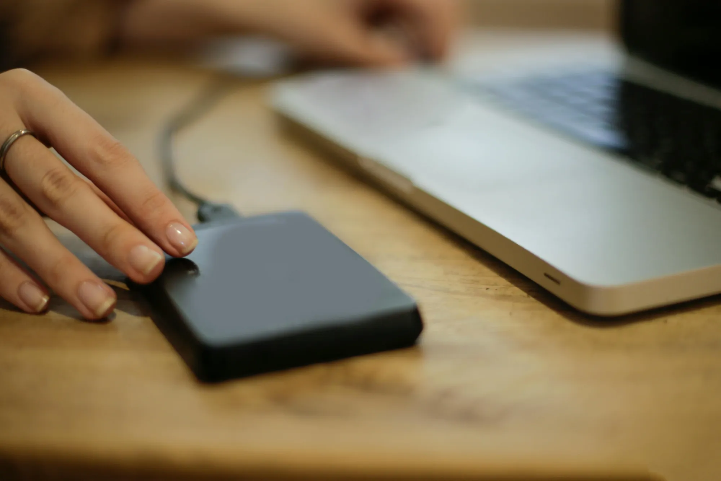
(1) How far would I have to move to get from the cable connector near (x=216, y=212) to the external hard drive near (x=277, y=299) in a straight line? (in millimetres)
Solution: 99
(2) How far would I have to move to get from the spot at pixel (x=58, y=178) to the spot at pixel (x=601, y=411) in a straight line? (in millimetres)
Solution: 208
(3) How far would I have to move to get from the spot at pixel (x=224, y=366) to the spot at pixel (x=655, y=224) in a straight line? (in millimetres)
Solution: 169
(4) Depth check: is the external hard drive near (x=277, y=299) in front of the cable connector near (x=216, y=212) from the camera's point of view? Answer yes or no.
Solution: Yes.
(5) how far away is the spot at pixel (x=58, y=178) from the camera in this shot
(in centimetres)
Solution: 38.6
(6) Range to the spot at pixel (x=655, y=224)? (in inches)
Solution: 15.4
